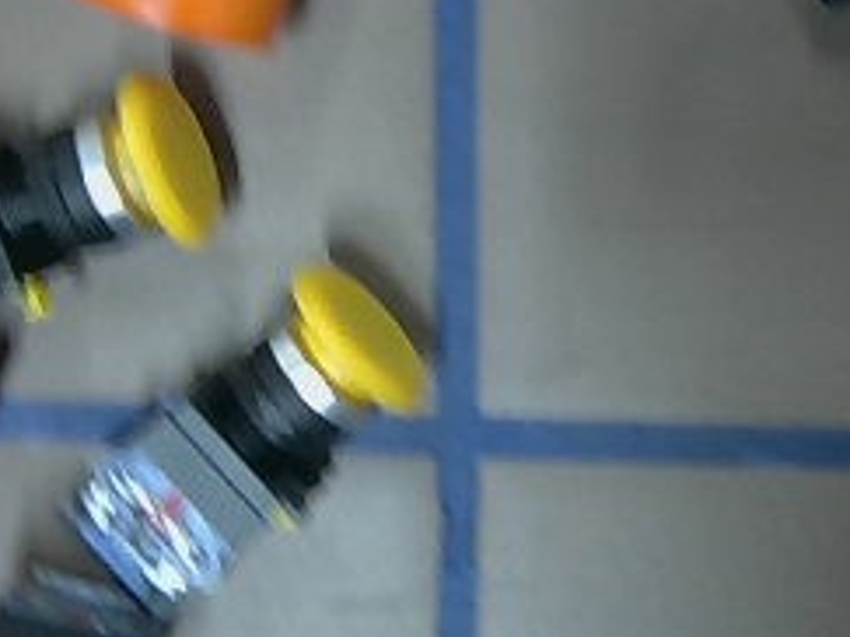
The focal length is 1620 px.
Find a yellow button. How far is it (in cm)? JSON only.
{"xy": [351, 341], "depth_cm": 34.2}
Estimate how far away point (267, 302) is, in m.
0.373
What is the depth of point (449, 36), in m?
0.365
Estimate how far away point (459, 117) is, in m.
0.367
